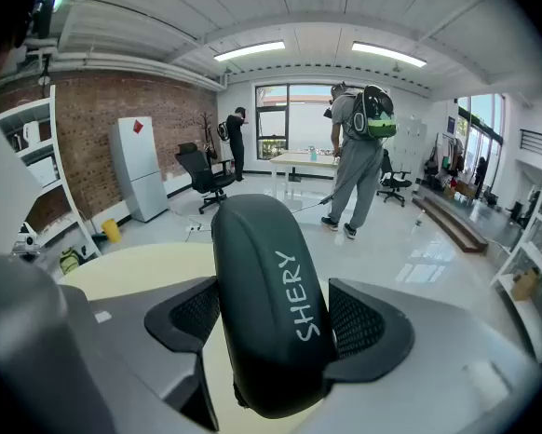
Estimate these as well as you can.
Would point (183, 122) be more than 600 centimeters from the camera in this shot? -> no
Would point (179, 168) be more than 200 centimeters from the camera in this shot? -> yes
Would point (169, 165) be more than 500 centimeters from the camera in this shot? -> no
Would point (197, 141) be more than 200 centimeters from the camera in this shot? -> yes
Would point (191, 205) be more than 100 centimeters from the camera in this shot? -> yes
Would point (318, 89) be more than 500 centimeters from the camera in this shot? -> no
